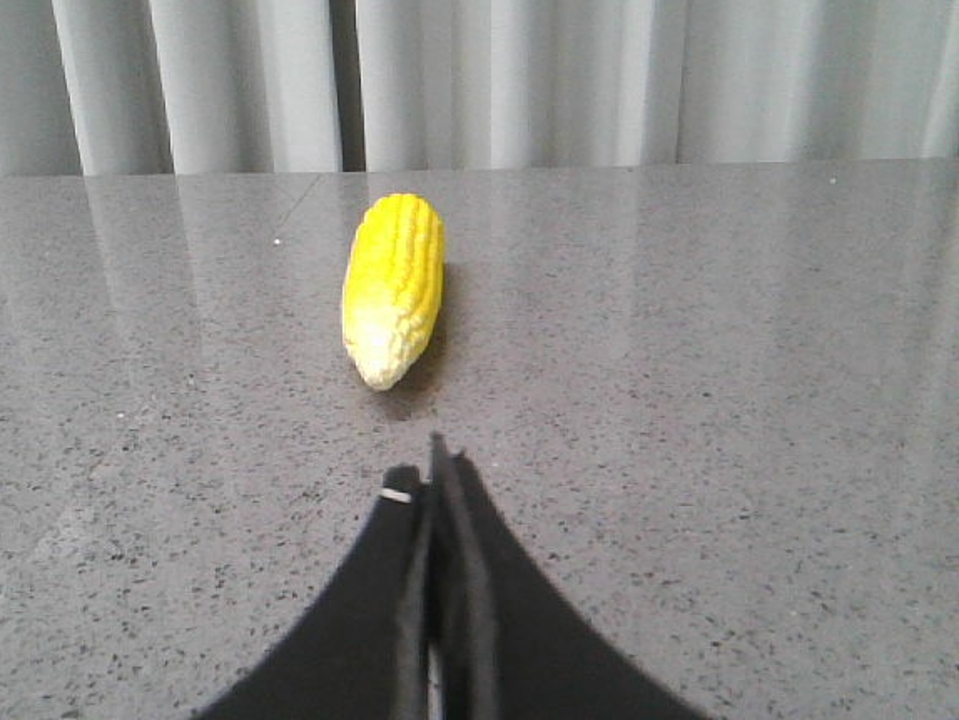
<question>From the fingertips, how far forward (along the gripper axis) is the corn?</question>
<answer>9.4 inches forward.</answer>
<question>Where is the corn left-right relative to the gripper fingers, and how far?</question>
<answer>Approximately 0.6 inches to the left.</answer>
